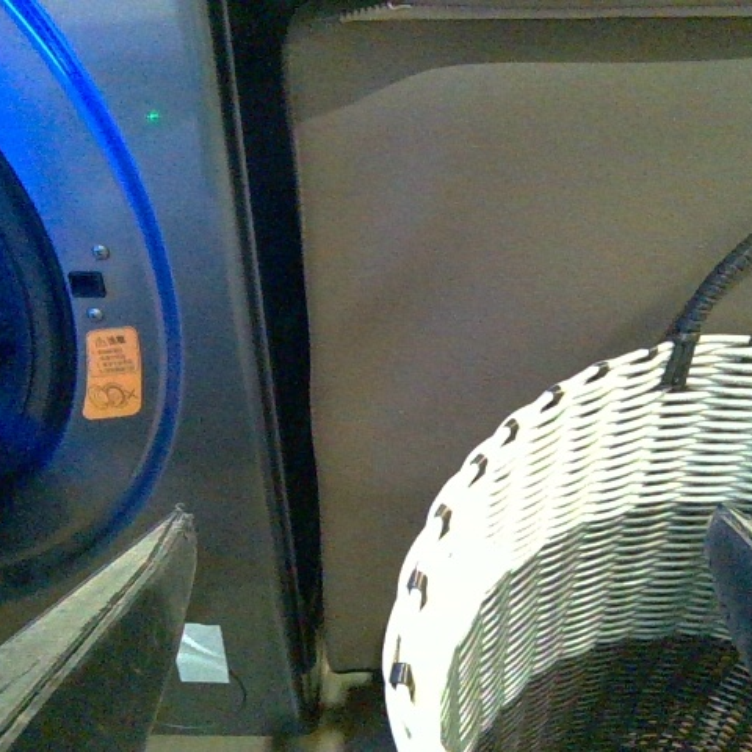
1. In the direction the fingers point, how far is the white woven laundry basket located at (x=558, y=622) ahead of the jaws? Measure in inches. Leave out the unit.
7.8
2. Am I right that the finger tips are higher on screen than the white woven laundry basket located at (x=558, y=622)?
yes
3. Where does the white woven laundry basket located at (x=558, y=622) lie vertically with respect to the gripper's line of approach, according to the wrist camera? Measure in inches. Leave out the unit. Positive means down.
10.6
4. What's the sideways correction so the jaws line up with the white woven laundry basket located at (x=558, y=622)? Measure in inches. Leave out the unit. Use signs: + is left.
-4.1
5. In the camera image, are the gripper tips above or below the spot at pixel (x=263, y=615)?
above
